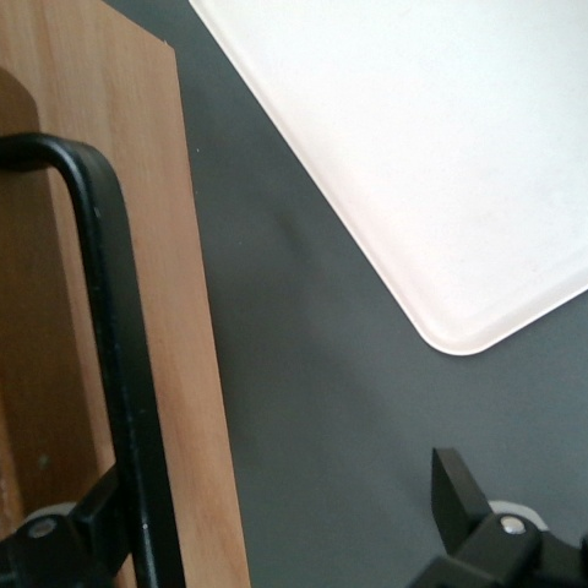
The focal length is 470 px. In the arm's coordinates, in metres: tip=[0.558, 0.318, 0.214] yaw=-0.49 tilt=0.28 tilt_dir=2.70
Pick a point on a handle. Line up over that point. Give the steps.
Handle: pixel (87, 172)
Going straight down, the gripper lands at: (388, 320)
Offset right in the image ~ -0.036 m
Offset up in the image ~ 0.089 m
Image right, in the arm's axes = (cos(yaw), sin(yaw)) = (cos(-0.49), sin(-0.49)) = (0.882, -0.471)
Image up, in the arm's axes = (-sin(yaw), cos(yaw)) = (0.471, 0.882)
Move = offset right * image right + offset up * image up = -0.036 * (0.882, -0.471) + 0.089 * (0.471, 0.882) = (0.010, 0.095) m
Goal = tip + move = (0.558, 0.318) + (0.010, 0.095) = (0.568, 0.413) m
Distance to move = sqrt(0.010**2 + 0.095**2) = 0.096 m
Lined up already (within 0.02 m)? 0.096 >= 0.02, so no
